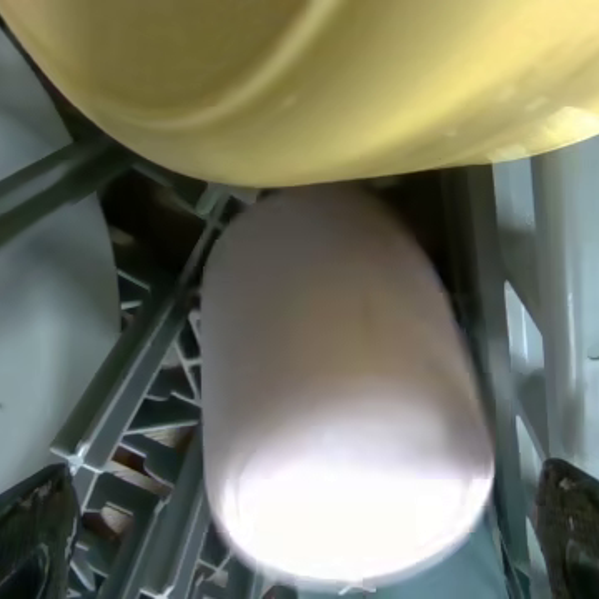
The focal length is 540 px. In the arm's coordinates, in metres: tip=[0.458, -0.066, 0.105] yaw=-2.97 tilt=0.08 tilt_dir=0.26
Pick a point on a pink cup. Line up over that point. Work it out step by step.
Pink cup: at (335, 383)
Spot straight below the gripper: (308, 466)
Gap right in the picture ~ 0.003 m
Gap up in the picture ~ 0.014 m
Picture right, in the arm's axes = (cos(yaw), sin(yaw)) = (cos(-2.97), sin(-2.97)) = (-0.985, -0.171)
Picture up, in the arm's axes = (-sin(yaw), cos(yaw)) = (0.171, -0.985)
Move = gap right * picture right + gap up * picture up = 0.003 * (-0.985, -0.171) + 0.014 * (0.171, -0.985) = (-0.001, -0.014) m
Target = tip + move = (0.458, -0.066) + (-0.001, -0.014) = (0.457, -0.080) m
Distance to move = sqrt((-0.001)**2 + (-0.014)**2) = 0.014 m
Lined up to begin with (within 0.02 m)? 0.014 < 0.02, so yes
